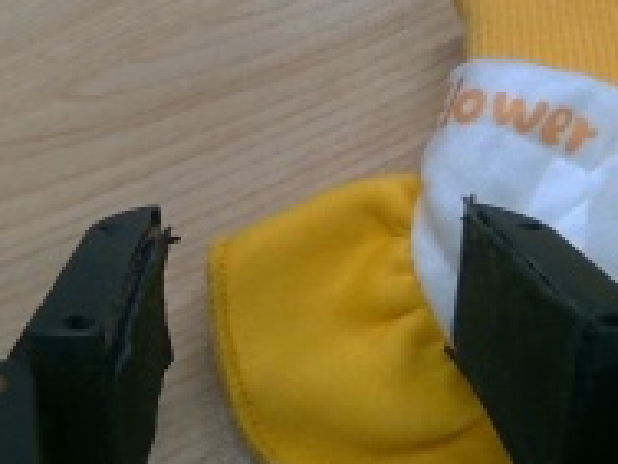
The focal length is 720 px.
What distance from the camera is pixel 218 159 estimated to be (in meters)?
0.134

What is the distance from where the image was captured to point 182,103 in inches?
5.50

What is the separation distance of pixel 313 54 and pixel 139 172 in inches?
1.69

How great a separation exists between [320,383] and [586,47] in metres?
0.060

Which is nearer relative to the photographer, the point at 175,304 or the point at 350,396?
the point at 350,396

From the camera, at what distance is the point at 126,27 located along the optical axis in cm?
14.9

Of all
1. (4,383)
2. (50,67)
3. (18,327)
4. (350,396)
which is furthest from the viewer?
(50,67)

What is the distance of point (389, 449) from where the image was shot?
0.327 ft

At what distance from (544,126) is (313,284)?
38 millimetres

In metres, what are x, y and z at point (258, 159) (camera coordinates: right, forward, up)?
(-0.010, 0.134, 0.014)

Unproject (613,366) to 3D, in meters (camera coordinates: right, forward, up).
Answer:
(0.028, 0.070, -0.013)

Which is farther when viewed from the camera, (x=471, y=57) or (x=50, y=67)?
(x=50, y=67)

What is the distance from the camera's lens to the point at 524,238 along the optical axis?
8.5cm

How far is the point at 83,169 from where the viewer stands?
13.3cm

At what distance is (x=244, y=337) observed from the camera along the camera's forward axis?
3.90 inches

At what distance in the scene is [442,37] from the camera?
14.6cm

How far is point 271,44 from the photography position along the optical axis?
0.146 m

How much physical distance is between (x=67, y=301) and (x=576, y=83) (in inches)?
2.88

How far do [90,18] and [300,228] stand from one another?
0.083 m

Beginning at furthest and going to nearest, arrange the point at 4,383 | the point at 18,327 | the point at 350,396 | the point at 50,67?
1. the point at 50,67
2. the point at 18,327
3. the point at 350,396
4. the point at 4,383

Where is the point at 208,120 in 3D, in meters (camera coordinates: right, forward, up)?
(-0.020, 0.138, 0.022)

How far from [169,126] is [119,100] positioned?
0.041ft
